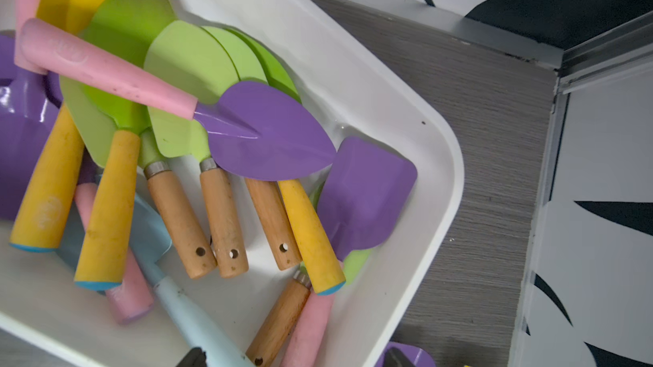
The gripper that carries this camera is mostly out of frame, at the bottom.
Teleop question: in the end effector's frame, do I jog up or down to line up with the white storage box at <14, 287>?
Shift down.
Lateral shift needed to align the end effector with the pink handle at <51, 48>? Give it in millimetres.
Something like 153 millimetres left.
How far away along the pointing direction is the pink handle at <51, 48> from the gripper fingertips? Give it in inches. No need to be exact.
5 inches forward.
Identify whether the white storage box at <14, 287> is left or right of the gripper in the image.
Left for the white storage box at <14, 287>.
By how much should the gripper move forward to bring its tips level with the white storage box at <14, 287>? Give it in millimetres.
That'd be 64 millimetres.
